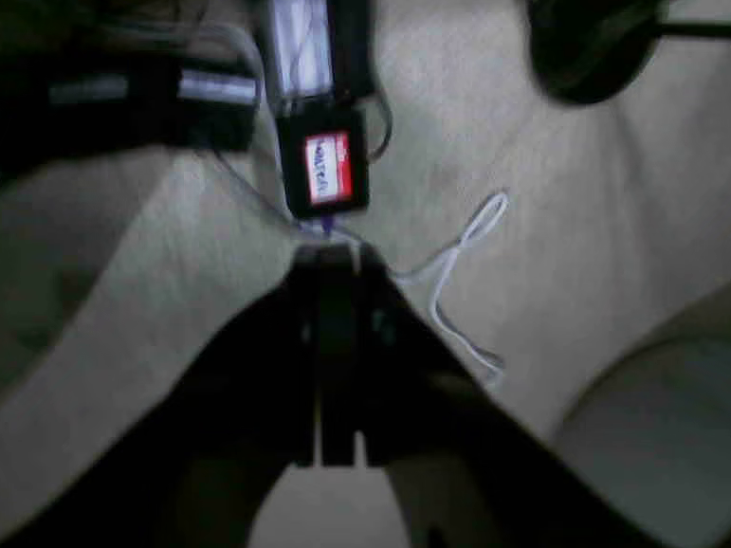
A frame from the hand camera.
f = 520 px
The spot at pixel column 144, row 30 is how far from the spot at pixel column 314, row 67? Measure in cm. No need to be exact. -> 18 cm
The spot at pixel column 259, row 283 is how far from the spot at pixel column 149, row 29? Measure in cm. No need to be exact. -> 34 cm
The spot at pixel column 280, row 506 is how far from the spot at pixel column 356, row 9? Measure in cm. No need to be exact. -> 81 cm
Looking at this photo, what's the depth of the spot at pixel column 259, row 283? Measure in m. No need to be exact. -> 0.72 m
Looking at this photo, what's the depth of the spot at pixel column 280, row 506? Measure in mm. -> 924 mm
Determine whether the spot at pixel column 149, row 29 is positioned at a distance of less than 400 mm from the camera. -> nope
